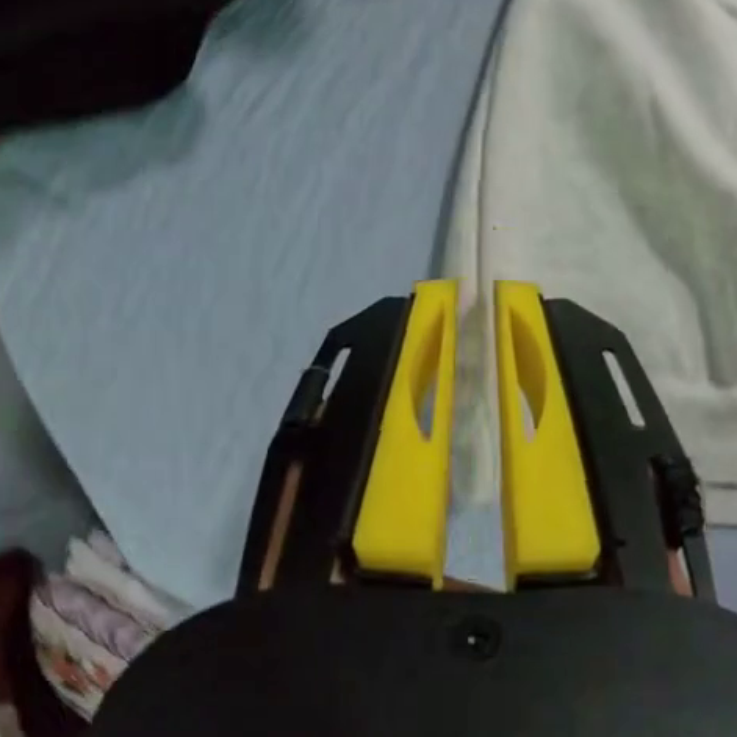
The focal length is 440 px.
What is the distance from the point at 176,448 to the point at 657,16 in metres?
0.359

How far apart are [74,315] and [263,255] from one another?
122mm

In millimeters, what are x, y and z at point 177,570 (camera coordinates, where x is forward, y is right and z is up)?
(231, -111, -114)

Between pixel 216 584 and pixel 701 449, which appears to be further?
pixel 216 584

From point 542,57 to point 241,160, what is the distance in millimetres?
161

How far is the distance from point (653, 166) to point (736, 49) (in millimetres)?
122

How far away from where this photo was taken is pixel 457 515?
0.658 feet

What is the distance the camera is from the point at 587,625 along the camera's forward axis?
0.048 m

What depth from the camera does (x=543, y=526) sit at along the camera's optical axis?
65 mm

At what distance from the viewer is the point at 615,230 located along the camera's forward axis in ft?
0.578

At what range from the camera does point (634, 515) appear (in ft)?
0.202

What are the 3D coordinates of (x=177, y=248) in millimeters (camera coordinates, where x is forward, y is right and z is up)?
(211, -99, 57)

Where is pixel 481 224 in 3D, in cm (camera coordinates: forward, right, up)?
(18.0, 4.8, 6.3)

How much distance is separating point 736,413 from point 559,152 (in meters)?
0.162

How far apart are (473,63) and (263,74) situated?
11.2 cm

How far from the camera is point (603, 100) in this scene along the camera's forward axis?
0.170 metres

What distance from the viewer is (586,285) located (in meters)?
0.179

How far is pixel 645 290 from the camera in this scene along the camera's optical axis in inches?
6.92

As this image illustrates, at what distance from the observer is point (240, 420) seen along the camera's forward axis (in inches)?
8.34

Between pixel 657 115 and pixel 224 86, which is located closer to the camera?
pixel 657 115
